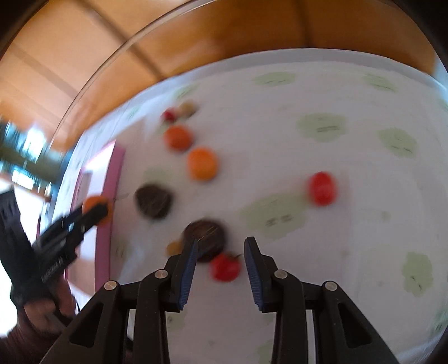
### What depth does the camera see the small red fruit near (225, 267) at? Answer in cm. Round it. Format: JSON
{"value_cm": 15}

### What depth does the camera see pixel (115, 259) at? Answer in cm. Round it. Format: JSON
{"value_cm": 24}

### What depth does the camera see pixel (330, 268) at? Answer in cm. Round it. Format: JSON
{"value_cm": 12}

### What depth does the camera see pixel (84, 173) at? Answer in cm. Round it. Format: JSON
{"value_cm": 36}

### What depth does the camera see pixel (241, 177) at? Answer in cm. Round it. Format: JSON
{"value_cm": 19}

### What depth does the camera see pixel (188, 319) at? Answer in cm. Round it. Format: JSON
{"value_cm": 16}

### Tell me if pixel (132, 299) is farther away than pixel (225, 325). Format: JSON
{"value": false}

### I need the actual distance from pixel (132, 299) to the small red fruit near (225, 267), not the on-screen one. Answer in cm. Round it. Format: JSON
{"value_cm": 10}

